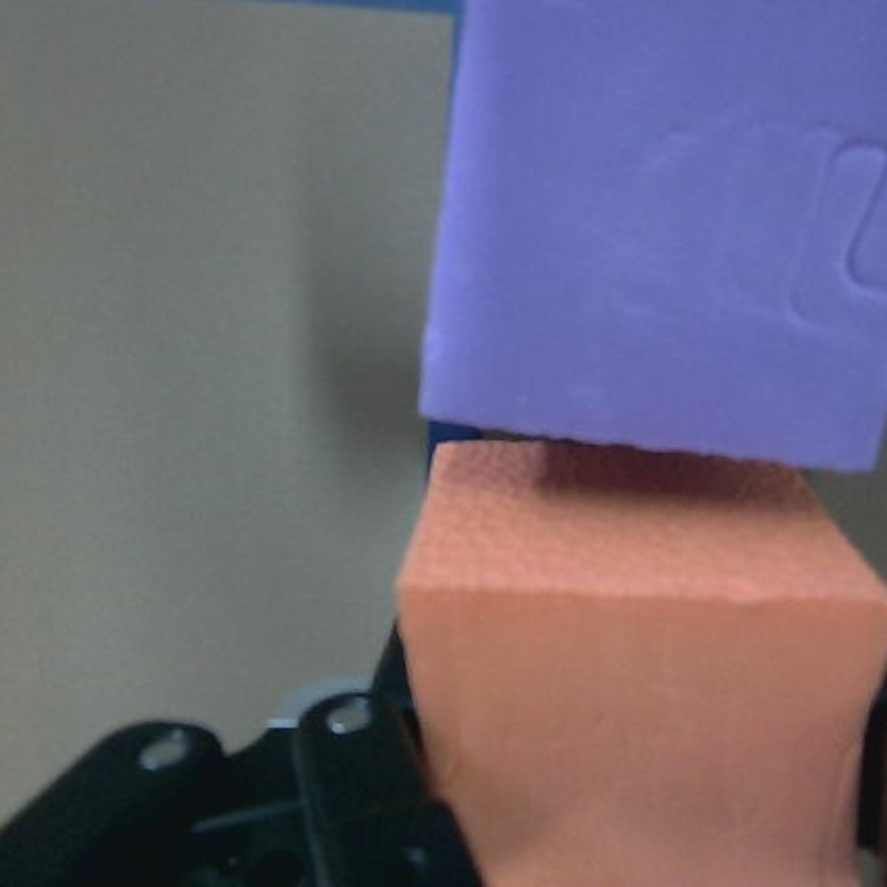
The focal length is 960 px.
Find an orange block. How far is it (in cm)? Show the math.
Location: (646, 637)
Edge pixels: (410, 664), (883, 664)
Apparent size = 883 − 410 = 473 px
Actual size ≈ 5.4 cm
Depth = focal length × actual size ÷ apparent size = 960 × 5.4 ÷ 473 = 11.0 cm
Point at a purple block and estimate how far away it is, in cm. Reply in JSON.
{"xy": [701, 123], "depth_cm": 10.5}
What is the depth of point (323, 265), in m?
0.176
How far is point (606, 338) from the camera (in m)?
0.109
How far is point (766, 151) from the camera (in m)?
0.106
